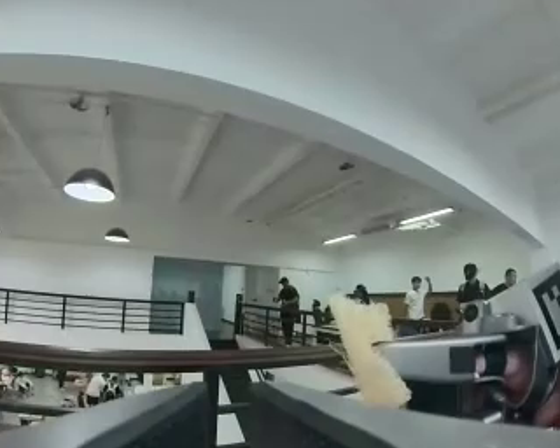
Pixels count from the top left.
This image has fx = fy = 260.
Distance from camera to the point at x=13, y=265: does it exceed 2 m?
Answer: yep
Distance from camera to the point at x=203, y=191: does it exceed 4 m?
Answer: yep
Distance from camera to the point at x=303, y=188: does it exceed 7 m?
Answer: nope
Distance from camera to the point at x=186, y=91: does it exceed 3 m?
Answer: nope
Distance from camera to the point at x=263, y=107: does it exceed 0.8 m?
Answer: yep
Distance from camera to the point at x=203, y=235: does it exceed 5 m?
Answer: yep
